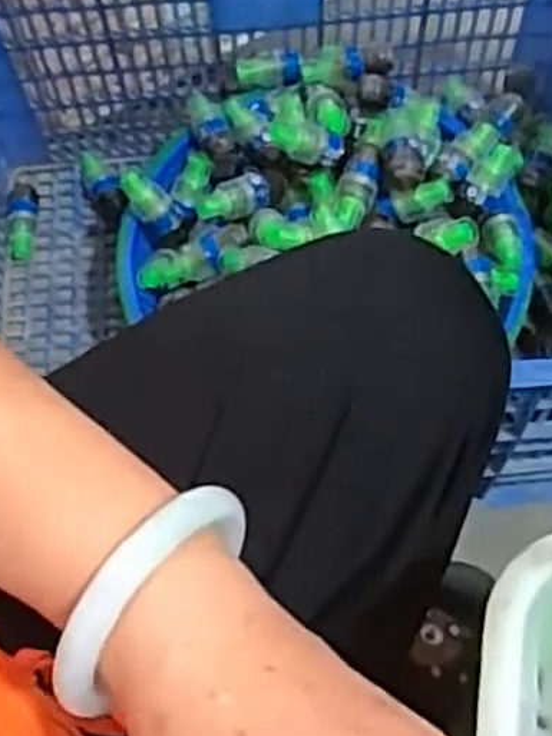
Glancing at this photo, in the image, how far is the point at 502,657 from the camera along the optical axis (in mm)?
396

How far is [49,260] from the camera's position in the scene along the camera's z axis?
967 millimetres

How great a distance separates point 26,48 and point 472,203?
0.43m

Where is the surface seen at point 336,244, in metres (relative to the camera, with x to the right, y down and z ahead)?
(0.029, -0.061, 0.452)

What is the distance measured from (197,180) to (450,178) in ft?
0.75

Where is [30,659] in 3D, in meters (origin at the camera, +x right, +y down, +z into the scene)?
(-0.099, 0.116, 0.402)

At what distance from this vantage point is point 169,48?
2.796 ft

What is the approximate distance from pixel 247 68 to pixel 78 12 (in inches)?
6.38

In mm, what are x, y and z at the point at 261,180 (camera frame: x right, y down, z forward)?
(-12, -159, 774)

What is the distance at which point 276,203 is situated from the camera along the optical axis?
79.9 centimetres

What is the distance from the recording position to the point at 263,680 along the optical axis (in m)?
0.24

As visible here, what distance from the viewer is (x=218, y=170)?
0.83 meters

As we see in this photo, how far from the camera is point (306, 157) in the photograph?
0.77 meters

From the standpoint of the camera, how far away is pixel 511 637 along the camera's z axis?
395mm

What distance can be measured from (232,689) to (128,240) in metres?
0.62

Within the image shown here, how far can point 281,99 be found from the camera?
836mm
